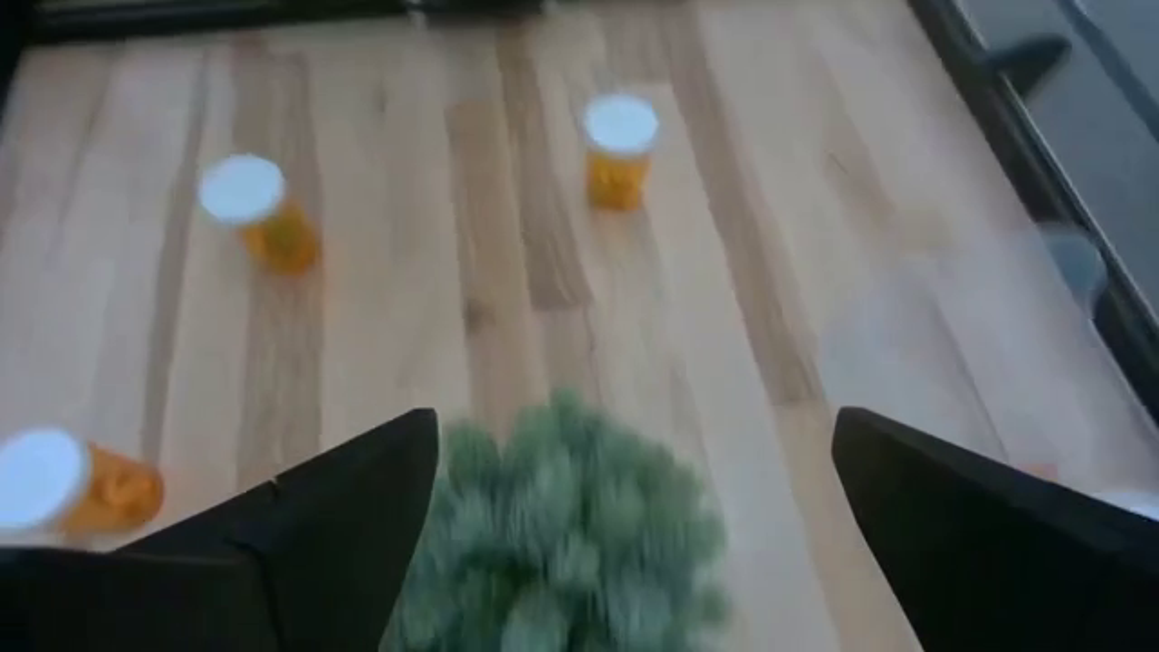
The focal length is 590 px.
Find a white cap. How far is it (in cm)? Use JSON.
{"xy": [46, 469], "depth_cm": 26.3}
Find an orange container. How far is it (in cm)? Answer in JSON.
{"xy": [78, 489], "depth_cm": 26.3}
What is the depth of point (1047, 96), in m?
0.435
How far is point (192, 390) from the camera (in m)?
0.349
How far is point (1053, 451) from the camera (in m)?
0.343
